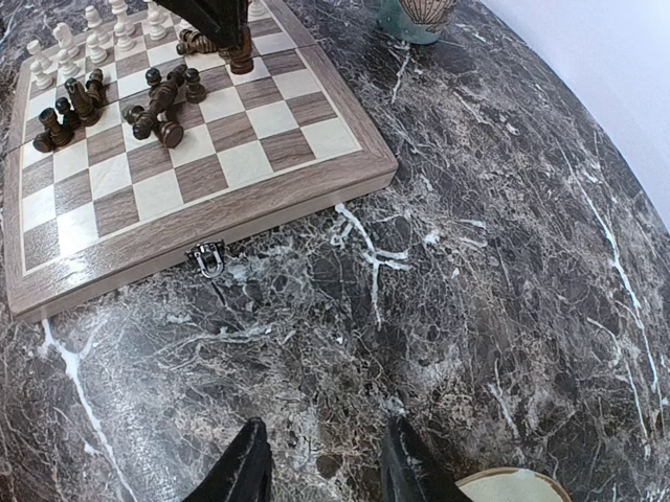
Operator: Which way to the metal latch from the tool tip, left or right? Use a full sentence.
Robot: In the photo, the metal latch is found to the left of the gripper.
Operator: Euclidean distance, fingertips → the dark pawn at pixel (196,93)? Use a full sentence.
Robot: The dark pawn at pixel (196,93) sits 24.1 cm from the gripper's fingertips.
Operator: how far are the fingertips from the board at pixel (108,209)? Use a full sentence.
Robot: The Euclidean distance from the gripper fingertips to the board is 19.7 cm.
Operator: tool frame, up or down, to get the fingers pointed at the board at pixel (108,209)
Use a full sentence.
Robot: In the gripper's frame, pointing straight at the board at pixel (108,209) requires the gripper to move up.
